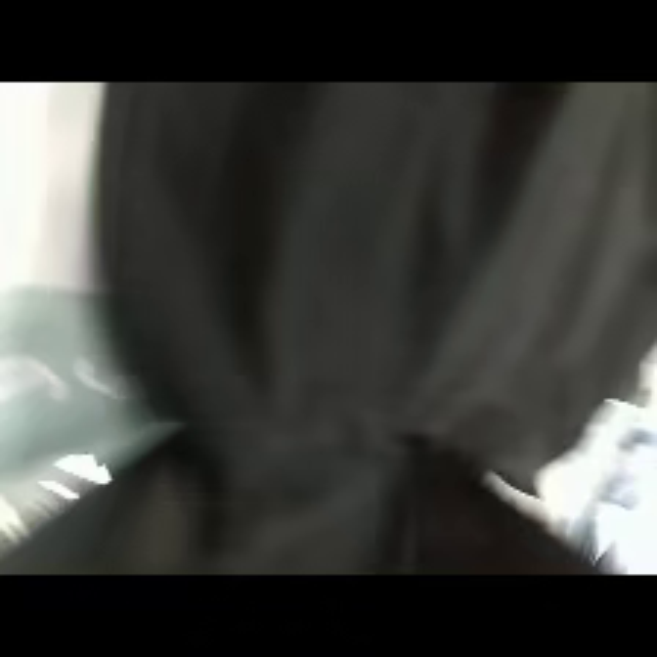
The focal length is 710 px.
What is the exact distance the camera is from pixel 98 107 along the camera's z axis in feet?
0.425

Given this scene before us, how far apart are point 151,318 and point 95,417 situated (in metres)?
0.026

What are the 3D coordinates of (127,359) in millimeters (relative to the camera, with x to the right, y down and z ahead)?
(-41, 4, 160)

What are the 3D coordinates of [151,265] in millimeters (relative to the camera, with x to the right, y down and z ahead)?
(-34, -16, 154)

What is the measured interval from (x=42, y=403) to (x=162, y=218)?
46 mm

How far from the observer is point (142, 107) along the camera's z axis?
13.7 centimetres

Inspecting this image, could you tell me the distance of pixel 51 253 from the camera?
0.134 meters

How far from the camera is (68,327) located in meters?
0.144

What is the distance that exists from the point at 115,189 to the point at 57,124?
0.060ft

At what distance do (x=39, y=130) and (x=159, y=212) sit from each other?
0.107ft

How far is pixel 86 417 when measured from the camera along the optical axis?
158mm

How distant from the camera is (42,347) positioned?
5.56 inches

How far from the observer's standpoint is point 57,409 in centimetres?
15.1

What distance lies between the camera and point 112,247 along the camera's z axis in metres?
0.145

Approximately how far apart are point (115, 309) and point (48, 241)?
23 mm

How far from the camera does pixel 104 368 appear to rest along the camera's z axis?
15.6 centimetres

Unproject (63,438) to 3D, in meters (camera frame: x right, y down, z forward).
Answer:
(-0.053, 0.022, 0.155)
